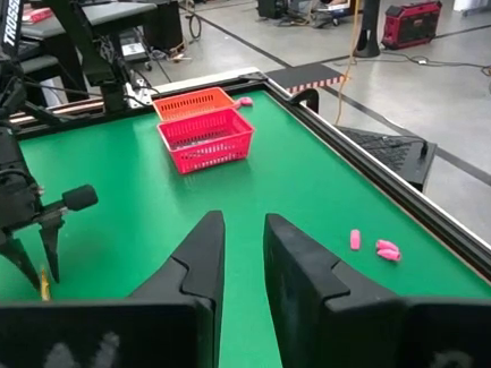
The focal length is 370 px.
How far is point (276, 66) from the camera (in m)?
3.22
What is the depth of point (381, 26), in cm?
367.1
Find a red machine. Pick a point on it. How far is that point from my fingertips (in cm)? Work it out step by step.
Where the fingertips would meet: pixel (244, 229), depth ~ 10.9 cm
Red machine: pixel (411, 25), depth ~ 339.7 cm
Forward = object depth - fingertip depth = 339.7 - 10.9 = 328.8 cm
Right of the fingertips ~ 186.7 cm
Down from the fingertips ~ -133.4 cm
Total distance = sqrt(forward**2 + right**2 + down**2) = sqrt(328.8**2 + 186.7**2 + (-133.4)**2) = 401.0 cm
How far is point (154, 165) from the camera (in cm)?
66.5
